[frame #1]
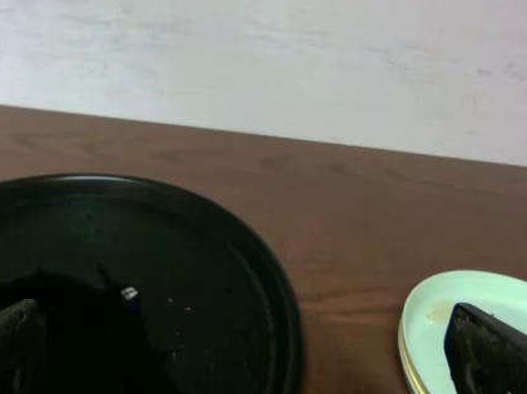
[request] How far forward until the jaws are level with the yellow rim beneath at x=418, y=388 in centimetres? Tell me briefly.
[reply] 11.5 centimetres forward.
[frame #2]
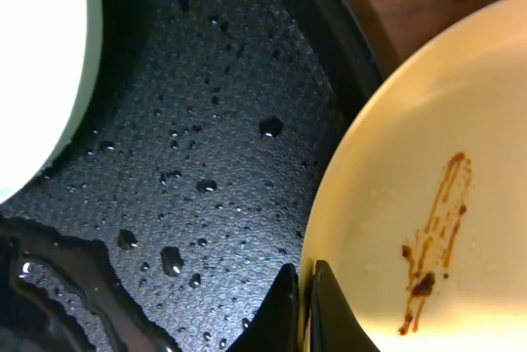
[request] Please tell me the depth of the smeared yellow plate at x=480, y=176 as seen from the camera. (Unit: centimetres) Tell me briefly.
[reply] Close to 11.5 centimetres.
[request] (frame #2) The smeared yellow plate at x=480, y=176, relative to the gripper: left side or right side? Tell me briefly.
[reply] Hmm, right.
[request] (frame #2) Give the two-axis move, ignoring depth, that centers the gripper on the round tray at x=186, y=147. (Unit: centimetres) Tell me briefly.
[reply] Jog 4.8 centimetres to the left and 2.6 centimetres up.
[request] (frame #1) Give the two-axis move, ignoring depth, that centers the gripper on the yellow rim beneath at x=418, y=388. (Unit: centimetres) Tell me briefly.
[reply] That's 11.6 centimetres to the right and 15.6 centimetres down.
